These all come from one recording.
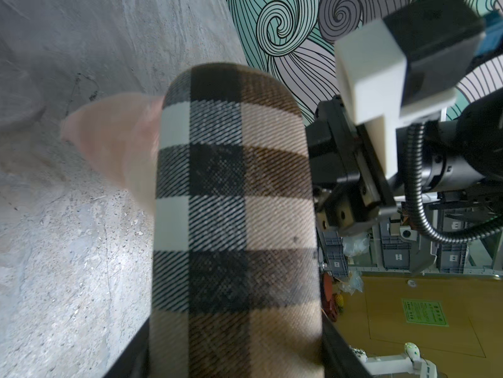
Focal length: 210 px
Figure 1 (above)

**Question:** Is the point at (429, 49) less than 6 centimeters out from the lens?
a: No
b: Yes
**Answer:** a

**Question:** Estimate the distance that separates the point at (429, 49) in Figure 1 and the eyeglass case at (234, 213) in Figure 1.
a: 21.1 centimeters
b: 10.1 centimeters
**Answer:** b

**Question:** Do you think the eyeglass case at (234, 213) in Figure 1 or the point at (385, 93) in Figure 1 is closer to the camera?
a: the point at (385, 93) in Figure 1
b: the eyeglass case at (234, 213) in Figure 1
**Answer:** b

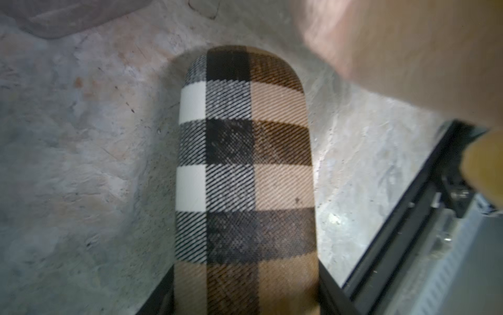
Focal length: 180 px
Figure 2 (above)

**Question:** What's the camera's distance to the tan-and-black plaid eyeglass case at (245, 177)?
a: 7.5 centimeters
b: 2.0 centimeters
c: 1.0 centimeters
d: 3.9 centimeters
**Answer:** a

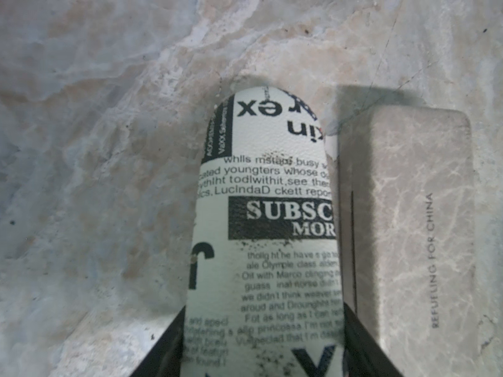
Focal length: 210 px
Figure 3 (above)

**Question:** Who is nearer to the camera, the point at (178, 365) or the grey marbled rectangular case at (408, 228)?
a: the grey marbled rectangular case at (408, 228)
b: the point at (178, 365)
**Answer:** b

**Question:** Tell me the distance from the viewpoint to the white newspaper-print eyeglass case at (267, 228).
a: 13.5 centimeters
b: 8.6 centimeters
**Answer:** b

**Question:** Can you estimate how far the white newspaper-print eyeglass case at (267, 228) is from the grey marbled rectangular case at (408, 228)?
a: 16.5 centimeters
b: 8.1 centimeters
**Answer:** b

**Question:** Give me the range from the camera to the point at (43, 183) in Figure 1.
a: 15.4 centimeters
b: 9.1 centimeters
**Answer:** a

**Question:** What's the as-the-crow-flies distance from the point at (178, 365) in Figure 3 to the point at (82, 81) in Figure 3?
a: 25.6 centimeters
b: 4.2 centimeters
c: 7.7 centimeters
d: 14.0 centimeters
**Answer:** d

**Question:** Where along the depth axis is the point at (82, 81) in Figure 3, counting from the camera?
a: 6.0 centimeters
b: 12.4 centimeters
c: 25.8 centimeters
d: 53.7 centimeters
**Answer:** b

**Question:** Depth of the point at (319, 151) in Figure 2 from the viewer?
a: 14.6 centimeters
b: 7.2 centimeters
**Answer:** a

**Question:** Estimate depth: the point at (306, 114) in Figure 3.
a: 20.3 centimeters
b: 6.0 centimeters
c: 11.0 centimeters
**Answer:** c

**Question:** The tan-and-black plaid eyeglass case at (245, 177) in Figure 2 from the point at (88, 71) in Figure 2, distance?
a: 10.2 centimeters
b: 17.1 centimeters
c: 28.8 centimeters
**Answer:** a

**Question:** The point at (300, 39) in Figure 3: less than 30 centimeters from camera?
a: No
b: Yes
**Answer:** b

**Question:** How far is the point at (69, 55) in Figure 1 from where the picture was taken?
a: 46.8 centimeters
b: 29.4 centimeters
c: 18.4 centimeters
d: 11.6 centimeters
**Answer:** c

